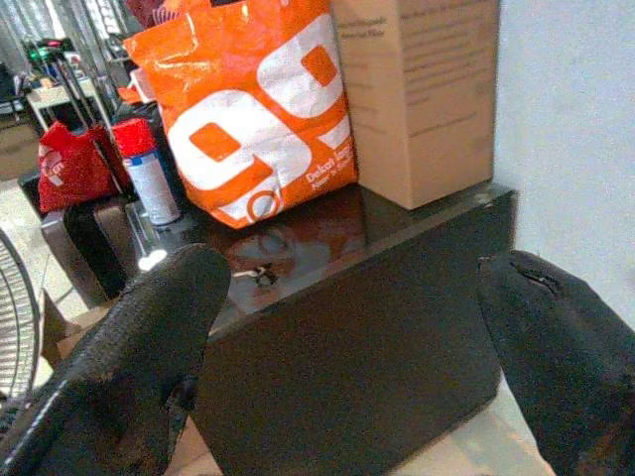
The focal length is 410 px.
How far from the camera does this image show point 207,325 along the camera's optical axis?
89mm

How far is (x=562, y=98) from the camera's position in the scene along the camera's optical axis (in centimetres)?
50.3

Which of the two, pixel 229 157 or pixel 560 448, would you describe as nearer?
pixel 560 448

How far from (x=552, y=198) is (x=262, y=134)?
1.370ft

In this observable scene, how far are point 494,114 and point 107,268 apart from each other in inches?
40.88

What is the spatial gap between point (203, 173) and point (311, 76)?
0.667 ft

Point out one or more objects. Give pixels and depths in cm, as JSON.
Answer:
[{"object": "orange bag", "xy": [254, 119], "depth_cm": 55.9}, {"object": "cardboard box", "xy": [421, 88], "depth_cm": 51.5}]

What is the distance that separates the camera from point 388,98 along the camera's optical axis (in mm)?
533

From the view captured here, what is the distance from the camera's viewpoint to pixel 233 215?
59.9 centimetres

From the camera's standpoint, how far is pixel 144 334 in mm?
65

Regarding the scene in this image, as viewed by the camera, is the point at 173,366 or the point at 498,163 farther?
the point at 498,163

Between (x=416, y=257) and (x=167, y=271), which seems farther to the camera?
(x=416, y=257)

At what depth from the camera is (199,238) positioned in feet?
2.04

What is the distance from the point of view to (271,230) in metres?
0.61

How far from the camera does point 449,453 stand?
0.79 meters

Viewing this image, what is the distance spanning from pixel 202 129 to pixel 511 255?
525 mm

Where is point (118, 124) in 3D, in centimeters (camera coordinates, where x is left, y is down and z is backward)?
(31.7, -17.9, -62.2)

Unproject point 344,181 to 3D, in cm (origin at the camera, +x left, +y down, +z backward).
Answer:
(-3.7, -9.5, -66.3)
